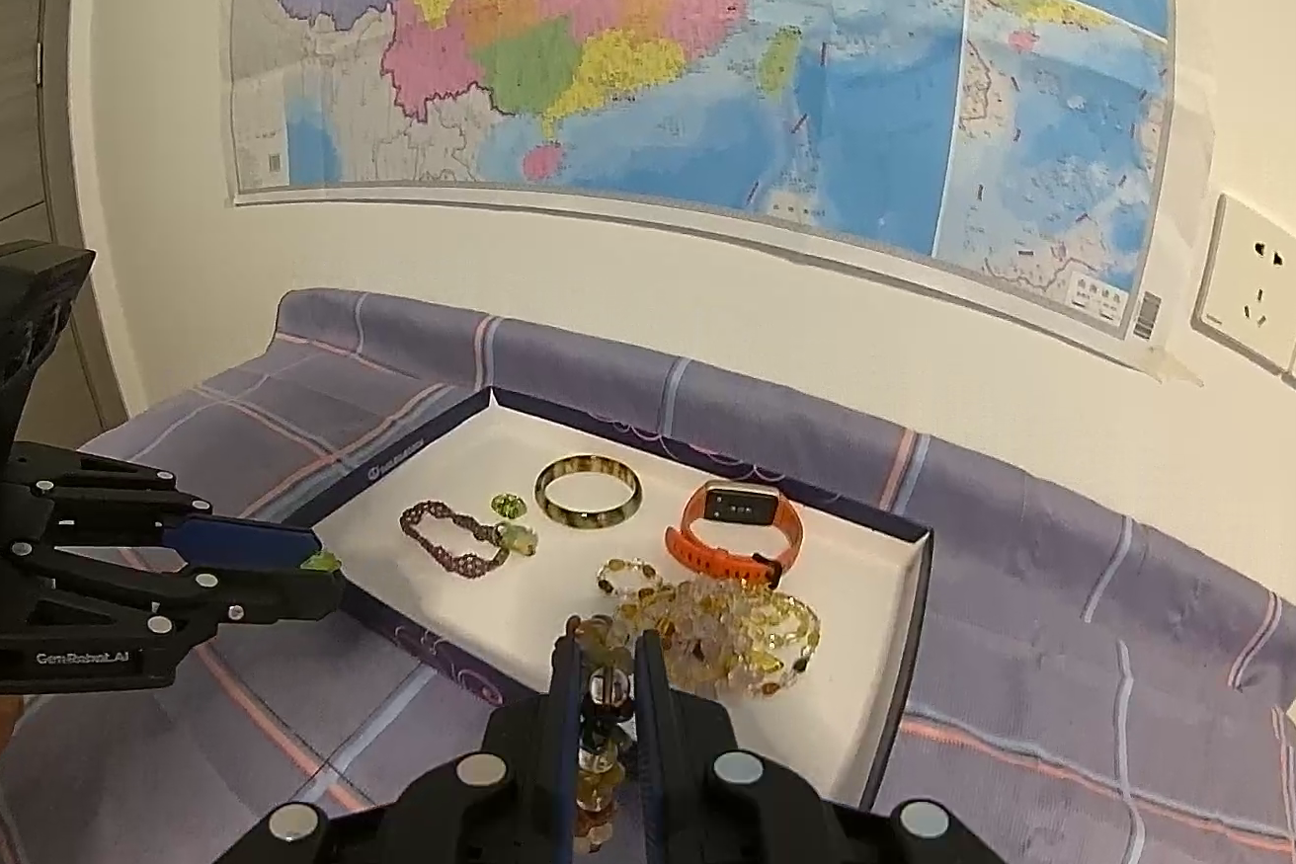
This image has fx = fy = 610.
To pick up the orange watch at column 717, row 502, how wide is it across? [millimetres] 69
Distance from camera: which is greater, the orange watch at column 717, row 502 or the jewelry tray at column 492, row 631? orange watch
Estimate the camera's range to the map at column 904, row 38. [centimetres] 23.3
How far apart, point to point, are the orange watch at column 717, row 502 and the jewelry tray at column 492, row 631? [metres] 0.141
